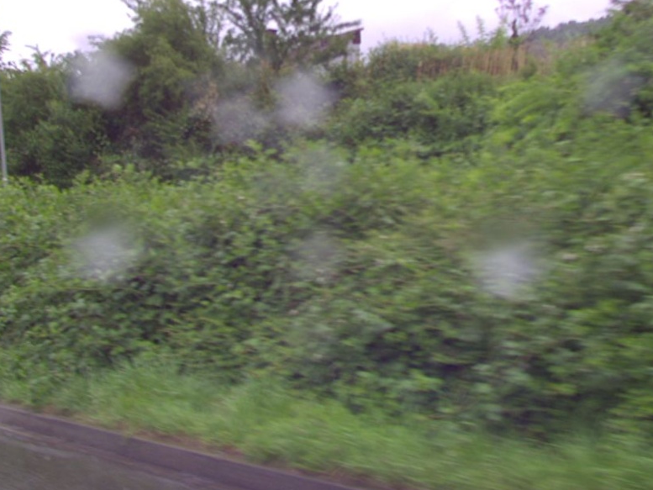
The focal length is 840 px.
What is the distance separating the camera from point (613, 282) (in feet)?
16.9

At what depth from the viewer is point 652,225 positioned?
18.6 feet

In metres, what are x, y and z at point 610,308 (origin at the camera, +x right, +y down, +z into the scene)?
(1.76, 0.38, 5.21)

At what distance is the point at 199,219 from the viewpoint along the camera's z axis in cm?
869

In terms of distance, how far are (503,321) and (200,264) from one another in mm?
3397

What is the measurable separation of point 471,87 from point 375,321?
10.5m

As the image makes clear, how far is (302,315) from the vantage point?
711 cm

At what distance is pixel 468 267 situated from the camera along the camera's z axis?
617 centimetres

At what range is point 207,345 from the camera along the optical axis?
716 cm

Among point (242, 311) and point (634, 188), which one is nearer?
point (634, 188)

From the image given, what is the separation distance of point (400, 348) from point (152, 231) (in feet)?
14.6

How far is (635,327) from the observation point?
4.97m

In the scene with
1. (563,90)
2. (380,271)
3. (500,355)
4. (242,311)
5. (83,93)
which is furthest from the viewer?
(83,93)

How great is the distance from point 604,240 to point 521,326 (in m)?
1.22

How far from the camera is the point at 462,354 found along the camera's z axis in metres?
5.73

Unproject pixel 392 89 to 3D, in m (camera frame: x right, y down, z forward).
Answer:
(1.26, -2.91, 16.13)

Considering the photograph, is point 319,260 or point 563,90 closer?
point 319,260

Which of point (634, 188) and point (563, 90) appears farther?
point (563, 90)

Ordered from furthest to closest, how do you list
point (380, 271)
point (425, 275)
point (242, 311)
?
1. point (242, 311)
2. point (380, 271)
3. point (425, 275)

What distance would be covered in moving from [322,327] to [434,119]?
10.3 meters

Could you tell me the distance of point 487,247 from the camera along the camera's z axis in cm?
645

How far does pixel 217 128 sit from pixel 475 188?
35.7 feet

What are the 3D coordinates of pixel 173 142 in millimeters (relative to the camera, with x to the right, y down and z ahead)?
(-3338, -2180, 18238)
